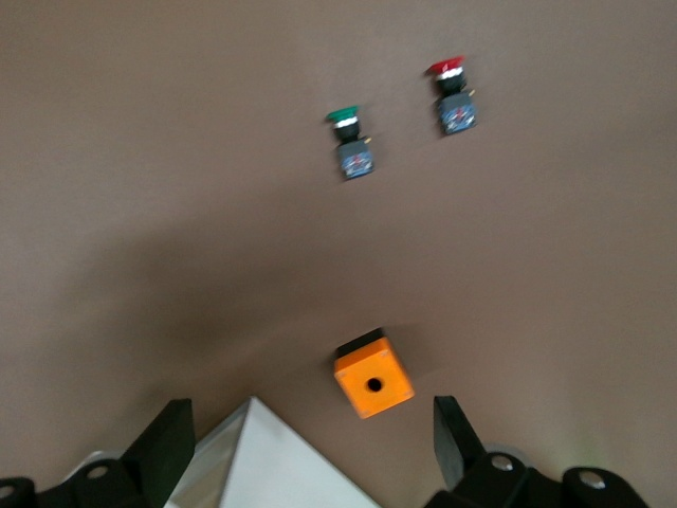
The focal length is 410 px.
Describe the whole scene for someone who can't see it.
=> A gripper's two black fingers reach in from the bottom of the view over a plain brownish surface, with part of a white angular object between them. An orange block with a black end and a dark round hole lies just beyond. Farther away are two small push-button switches, one with a green top and one with a red top.
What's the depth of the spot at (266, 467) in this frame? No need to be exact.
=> 0.49 m
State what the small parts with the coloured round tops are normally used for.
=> They look like push-button switches, which are normally pressed to control electrical equipment, such as starting or stopping a machine.
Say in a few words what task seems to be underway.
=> Possibly reaching for a white object
